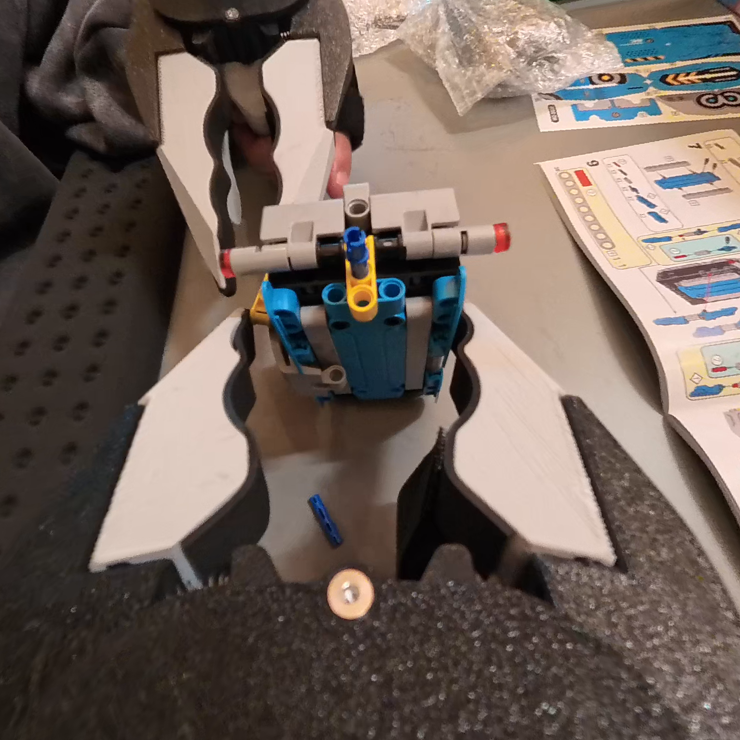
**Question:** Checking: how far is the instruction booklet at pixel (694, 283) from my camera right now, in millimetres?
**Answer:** I'd estimate 202mm.

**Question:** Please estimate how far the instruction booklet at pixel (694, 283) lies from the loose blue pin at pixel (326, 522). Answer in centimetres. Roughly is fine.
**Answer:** roughly 22cm

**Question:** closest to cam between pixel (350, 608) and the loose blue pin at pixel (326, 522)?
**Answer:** It's pixel (350, 608).

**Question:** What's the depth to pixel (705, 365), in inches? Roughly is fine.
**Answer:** 7in.

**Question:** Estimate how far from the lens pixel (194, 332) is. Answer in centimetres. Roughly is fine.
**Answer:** Somewhere near 23cm.

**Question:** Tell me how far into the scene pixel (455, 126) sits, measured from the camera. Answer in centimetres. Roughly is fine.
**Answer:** Around 29cm.

